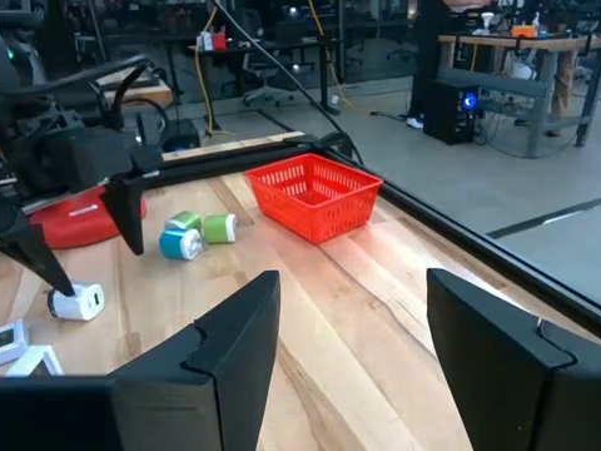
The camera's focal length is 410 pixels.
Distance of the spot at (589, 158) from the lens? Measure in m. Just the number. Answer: 2.937
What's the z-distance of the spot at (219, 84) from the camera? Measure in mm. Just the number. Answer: 4469
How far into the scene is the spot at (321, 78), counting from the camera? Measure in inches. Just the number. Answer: 186.3
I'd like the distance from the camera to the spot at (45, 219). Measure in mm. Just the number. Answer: 520
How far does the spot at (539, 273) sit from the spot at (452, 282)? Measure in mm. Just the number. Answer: 338
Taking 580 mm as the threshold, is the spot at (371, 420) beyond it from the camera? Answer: Nope
